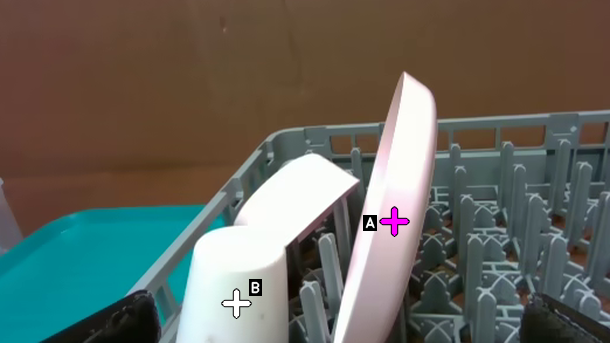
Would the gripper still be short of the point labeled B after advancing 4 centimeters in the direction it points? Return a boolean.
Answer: true
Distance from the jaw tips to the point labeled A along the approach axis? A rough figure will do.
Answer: 6 centimeters
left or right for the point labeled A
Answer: right
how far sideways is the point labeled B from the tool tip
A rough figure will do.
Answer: left: 6 centimeters
